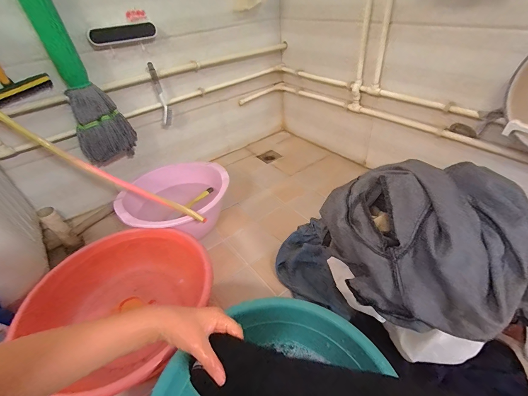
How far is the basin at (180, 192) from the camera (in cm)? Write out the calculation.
Opposite edges: (113, 201), (222, 201)
True size ≈ 40.5 cm
Apparent size = 222 - 113 = 109 px
Focal length ≈ 270 px
Distance = focal length · true size / apparent size = 270 · 40.5 / 109 = 100.3 cm
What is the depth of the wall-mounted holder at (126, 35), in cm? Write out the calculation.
Opposite edges: (87, 38), (156, 29)
True size ≈ 24.3 cm
Apparent size = √((156 - 87)² + (38 - 29)²) = 70 px
Distance = focal length · true size / apparent size = 270 · 24.3 / 70 = 93.7 cm
